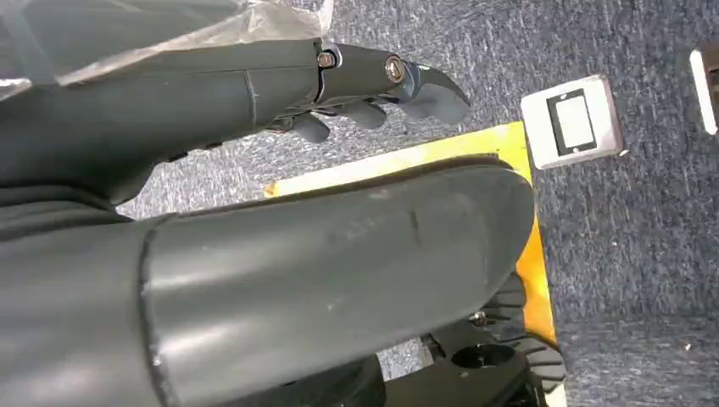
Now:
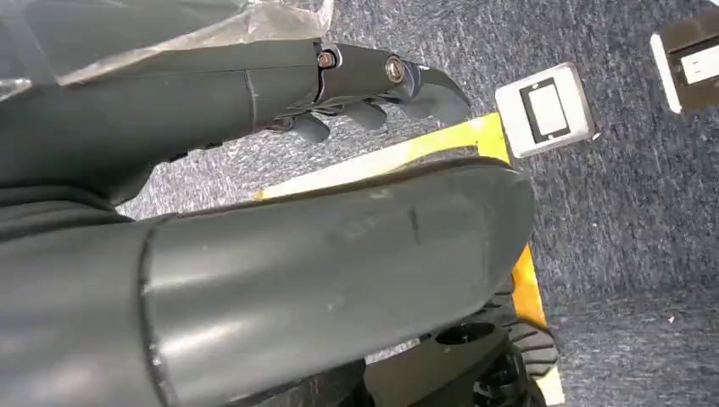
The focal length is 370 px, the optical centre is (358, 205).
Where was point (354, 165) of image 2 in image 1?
[370, 164]
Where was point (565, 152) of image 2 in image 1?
[590, 166]
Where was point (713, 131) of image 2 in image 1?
out of view
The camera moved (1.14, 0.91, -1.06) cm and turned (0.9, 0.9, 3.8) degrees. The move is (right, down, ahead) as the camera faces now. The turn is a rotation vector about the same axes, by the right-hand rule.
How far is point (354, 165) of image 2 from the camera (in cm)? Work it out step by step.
Match in image 1: (370, 164)
Lens distortion: small
Without the rotation = (370, 164) rotated by (-0.9, -0.9, -3.8) degrees = (362, 169)
Parallax in x = 362 - 354 = 8 px, too small to triangulate
Estimated depth ≈ 59.8 cm
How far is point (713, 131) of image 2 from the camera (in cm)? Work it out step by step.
Match in image 1: out of view, so can't triangulate
Estimated depth ≈ 43.7 cm
